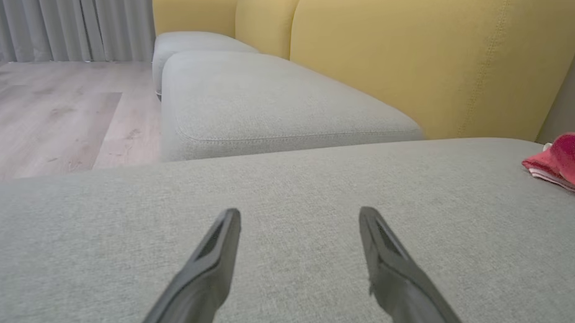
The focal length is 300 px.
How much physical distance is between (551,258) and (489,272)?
0.063 metres

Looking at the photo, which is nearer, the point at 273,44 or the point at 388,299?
the point at 388,299

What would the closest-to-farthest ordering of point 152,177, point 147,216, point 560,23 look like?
point 147,216
point 152,177
point 560,23

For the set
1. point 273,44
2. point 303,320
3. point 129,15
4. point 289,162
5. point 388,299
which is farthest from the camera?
point 129,15

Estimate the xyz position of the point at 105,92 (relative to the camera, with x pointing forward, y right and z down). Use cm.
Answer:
(200.5, -116.3, -43.9)

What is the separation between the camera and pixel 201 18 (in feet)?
8.138

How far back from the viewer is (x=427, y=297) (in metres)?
0.066

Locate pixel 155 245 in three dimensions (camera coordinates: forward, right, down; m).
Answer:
(0.196, -0.087, 0.055)

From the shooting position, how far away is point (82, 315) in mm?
145

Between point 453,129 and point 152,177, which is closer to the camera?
point 152,177

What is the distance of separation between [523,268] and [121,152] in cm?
130.7

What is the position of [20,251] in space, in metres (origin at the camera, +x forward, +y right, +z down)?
(0.185, -0.169, 0.056)

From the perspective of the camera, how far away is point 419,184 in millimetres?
295

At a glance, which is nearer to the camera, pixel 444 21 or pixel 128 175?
pixel 128 175

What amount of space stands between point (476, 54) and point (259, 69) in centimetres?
57.5

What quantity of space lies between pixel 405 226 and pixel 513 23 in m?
0.589

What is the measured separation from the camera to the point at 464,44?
63.8 centimetres

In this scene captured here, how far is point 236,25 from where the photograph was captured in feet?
8.270

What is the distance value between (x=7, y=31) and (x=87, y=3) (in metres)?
0.730

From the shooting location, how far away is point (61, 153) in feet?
3.823

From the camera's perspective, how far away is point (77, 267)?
174mm

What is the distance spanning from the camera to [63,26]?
2.862 meters

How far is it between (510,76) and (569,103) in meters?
0.240
